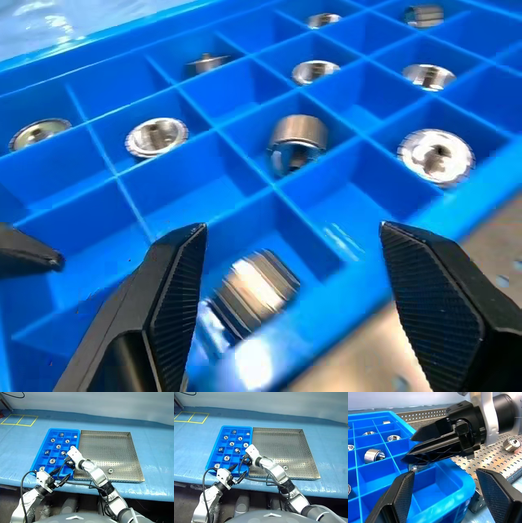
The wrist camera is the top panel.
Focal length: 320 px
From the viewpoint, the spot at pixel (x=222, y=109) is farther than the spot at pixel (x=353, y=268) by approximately 5 inches.
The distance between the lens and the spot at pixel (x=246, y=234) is 6 inches.
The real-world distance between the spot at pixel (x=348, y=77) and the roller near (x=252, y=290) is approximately 6 inches.
